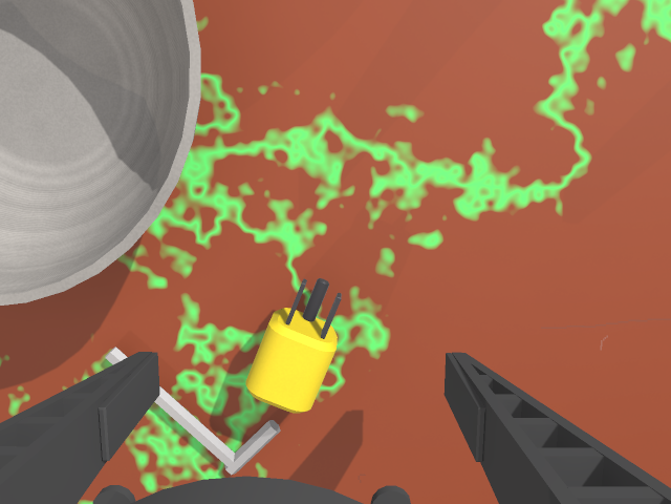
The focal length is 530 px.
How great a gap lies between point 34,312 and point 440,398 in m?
0.16

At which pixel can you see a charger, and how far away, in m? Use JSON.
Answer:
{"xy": [295, 354], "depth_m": 0.175}

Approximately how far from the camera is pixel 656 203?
0.620 feet

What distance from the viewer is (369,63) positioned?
18.3 cm

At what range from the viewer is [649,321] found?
197mm

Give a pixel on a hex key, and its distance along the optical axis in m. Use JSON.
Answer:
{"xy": [207, 436], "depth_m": 0.205}

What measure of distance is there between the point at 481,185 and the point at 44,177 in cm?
15.5

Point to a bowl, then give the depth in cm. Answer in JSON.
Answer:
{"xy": [89, 132], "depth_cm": 18.6}

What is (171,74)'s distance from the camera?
169 millimetres

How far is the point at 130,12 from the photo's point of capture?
17.4 cm

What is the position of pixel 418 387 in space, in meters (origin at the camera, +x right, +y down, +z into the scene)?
(0.032, 0.052, 0.204)

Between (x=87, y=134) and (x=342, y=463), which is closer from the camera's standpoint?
(x=87, y=134)

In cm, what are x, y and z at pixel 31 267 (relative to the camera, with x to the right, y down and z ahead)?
(-9.5, 0.5, 16.6)

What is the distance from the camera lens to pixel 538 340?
0.20 m

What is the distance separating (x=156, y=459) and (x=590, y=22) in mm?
227

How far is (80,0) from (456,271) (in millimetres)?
160

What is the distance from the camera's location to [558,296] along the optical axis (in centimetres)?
19.6

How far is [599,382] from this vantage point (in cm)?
20.1

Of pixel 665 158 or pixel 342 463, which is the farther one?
pixel 342 463

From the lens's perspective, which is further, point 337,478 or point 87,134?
point 337,478
